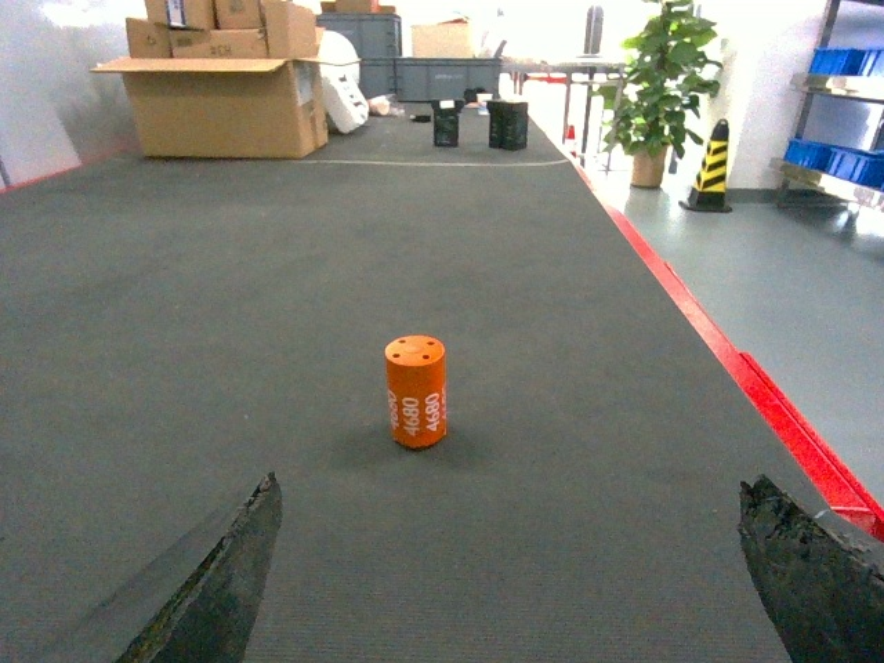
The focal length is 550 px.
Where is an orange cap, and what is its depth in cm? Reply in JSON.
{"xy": [416, 358], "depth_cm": 40.1}
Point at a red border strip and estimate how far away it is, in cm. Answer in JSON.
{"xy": [848, 497], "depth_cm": 38.9}
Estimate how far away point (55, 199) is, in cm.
113.3
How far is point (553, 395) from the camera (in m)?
0.499
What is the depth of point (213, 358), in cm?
56.0
